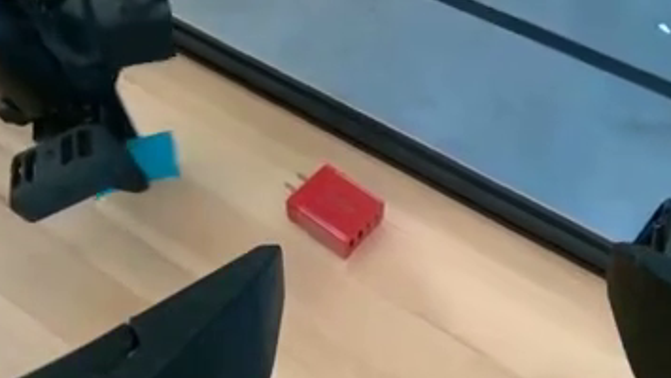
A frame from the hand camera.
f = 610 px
[request] How far from the camera would you say the spot at (x=428, y=305) is? Use a full sentence.
[reply] The distance between the lens and the spot at (x=428, y=305) is 17 in.
[request] I want to know how far the spot at (x=526, y=76) is from the spot at (x=583, y=254). Use a full sentence.
[reply] A string stretched from the spot at (x=526, y=76) to the spot at (x=583, y=254) would measure 55 in.
[request] From the camera, how far is the spot at (x=535, y=82)? Use a full sentence.
[reply] The distance from the camera to the spot at (x=535, y=82) comes out to 68 in.
